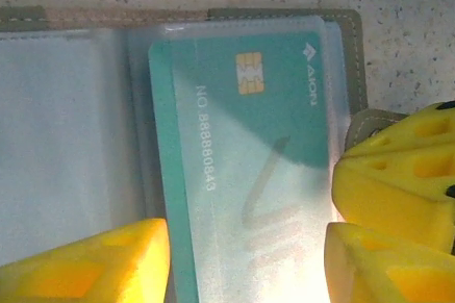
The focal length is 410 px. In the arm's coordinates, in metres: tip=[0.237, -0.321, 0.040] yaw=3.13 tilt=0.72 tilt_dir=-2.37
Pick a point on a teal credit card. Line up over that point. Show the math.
Teal credit card: at (242, 114)
Spot straight below the gripper: (213, 225)
Offset right in the image ≈ 0.008 m
Offset up in the image ≈ 0.030 m
Image right, in the arm's axes = (cos(yaw), sin(yaw)) = (cos(3.13), sin(3.13)) = (-1.000, 0.012)
Image up, in the arm's axes = (-sin(yaw), cos(yaw)) = (-0.012, -1.000)
Move = offset right × image right + offset up × image up = 0.008 × (-1.000, 0.012) + 0.030 × (-0.012, -1.000) = (-0.008, -0.030) m
New position = tip + move = (0.237, -0.321) + (-0.008, -0.030) = (0.229, -0.351) m
Distance to move = √((-0.008)² + (-0.030)²) = 0.031 m
Lined up before moving (within 0.02 m)? 0.031 ≥ 0.02, so no
